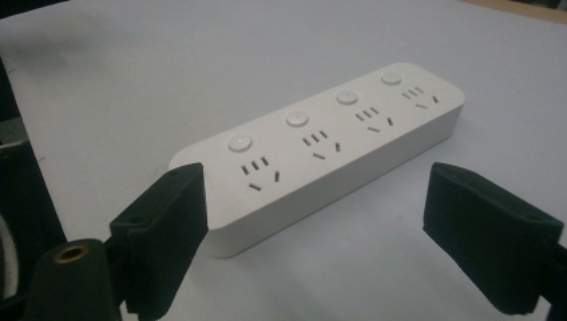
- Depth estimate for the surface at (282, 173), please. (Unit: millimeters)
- approximately 167 millimeters
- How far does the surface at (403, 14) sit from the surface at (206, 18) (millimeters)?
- approximately 271 millimeters
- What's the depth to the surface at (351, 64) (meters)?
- approximately 0.303 meters
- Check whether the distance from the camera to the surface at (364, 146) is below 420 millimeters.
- yes
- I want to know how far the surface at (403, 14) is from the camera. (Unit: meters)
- approximately 0.384 meters
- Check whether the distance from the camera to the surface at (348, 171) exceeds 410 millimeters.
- no
